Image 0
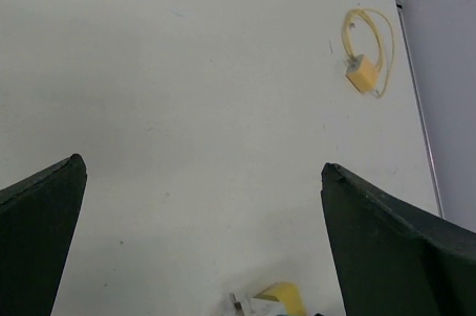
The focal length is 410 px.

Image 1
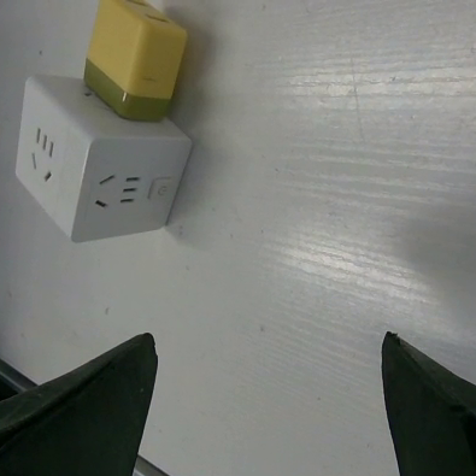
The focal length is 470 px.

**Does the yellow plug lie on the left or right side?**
left

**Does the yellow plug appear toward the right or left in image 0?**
right

